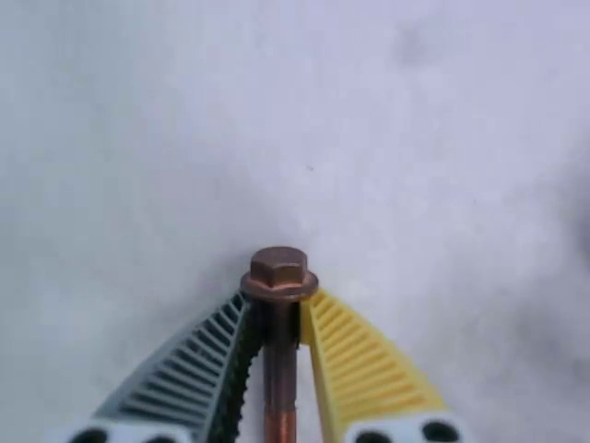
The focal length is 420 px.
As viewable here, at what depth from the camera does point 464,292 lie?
14.1 centimetres

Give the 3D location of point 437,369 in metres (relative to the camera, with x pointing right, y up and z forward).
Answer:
(0.047, -0.050, 0.141)

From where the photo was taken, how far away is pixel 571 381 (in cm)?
14.2

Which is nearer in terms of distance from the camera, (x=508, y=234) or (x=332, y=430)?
(x=332, y=430)

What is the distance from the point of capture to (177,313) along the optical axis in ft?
0.45

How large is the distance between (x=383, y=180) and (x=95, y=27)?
0.351 ft

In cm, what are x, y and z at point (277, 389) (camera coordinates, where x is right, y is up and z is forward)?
(-0.6, -4.9, 12.0)

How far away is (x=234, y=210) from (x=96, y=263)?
4.8 centimetres

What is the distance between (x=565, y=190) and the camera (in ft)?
0.47

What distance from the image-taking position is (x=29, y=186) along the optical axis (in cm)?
13.6

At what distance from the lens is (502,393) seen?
141 millimetres

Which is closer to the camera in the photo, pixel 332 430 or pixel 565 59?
pixel 332 430

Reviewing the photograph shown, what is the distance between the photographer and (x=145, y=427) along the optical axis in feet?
0.25

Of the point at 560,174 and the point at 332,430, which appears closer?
the point at 332,430

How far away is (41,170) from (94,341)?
0.06 metres

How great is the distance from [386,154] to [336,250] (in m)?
0.04

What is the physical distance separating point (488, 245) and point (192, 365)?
4.05 inches

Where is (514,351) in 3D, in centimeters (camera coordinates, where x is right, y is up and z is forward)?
(7.4, -4.4, 14.1)

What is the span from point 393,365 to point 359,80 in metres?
0.09

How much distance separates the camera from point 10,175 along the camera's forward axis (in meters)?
0.14

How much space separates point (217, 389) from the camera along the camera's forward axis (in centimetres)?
8.5
